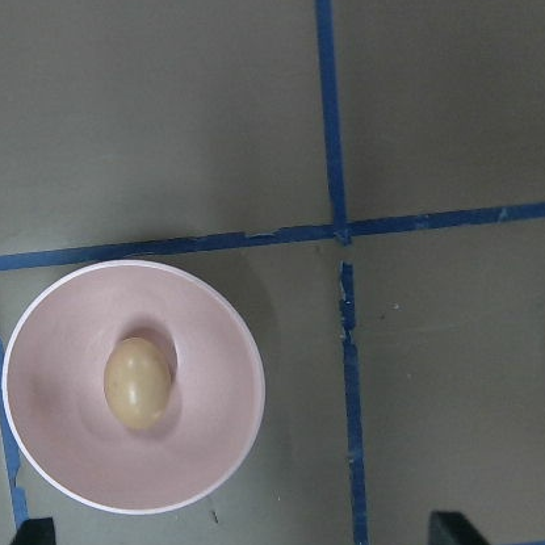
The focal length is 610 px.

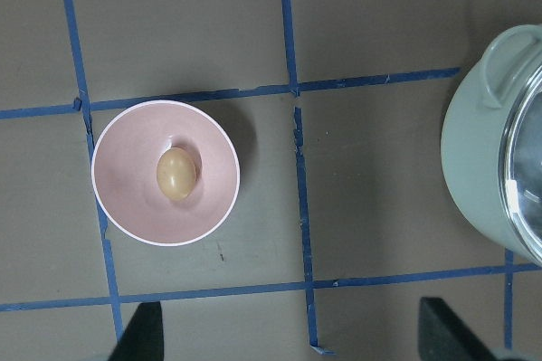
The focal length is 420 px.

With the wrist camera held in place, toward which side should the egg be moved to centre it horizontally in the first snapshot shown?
right
